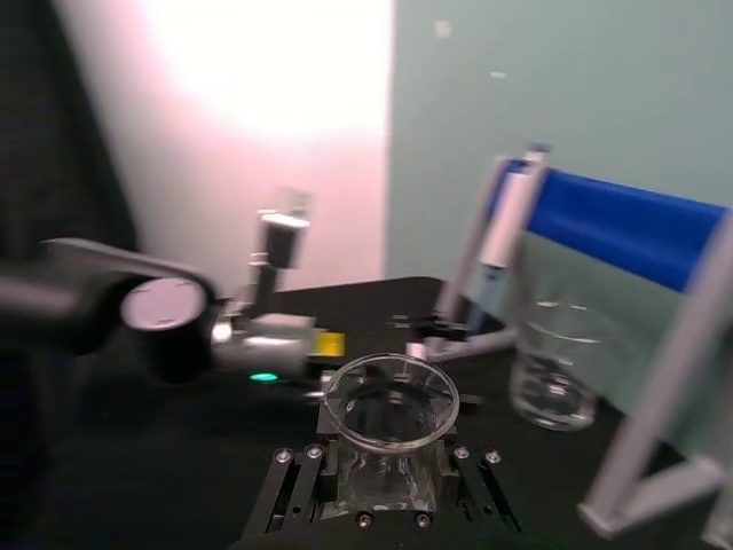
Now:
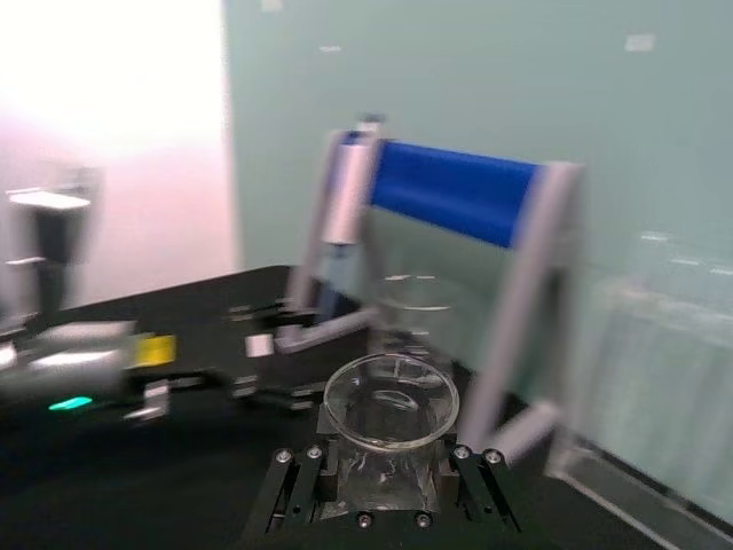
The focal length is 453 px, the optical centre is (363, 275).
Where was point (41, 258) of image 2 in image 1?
[267, 263]
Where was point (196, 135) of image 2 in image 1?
[360, 150]
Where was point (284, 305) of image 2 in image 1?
[439, 318]
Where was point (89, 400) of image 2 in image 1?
[276, 377]
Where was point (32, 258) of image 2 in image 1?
[262, 262]
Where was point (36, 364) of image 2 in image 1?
[246, 342]
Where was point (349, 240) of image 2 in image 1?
[505, 263]
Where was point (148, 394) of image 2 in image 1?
[323, 380]
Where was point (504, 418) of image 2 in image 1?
[653, 468]
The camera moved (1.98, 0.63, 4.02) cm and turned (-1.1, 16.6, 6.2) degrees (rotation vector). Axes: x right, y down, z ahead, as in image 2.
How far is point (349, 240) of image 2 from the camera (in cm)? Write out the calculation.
In image 1: (505, 263)
Lens distortion: small
Corrected for the turn = (505, 263) rotated by (1.1, -16.6, -6.2) degrees = (367, 247)
Disparity in x = 367 - 349 = 18 px
Pixels from centre = 367 - 363 = 4 px
Depth = (focal length × move right - pixels from centre × move ahead) / disparity = (453 × 1.98 - 4 × 4.02) / 18 = (896.94 - 16.08) / 18 = 880.86 / 18 = 48.9 cm
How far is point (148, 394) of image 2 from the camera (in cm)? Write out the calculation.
In image 1: (323, 380)
Lens distortion: small
Corrected for the turn = (323, 380) rotated by (1.1, -16.6, -6.2) degrees = (196, 389)
Disparity in x = 196 - 148 = 48 px
Pixels from centre = 196 - 363 = -167 px
Depth = (focal length × move right - pixels from centre × move ahead) / disparity = (453 × 1.98 - (-167) × 4.02) / 48 = (896.94 - (-671.34)) / 48 = 1568.28 / 48 = 32.7 cm
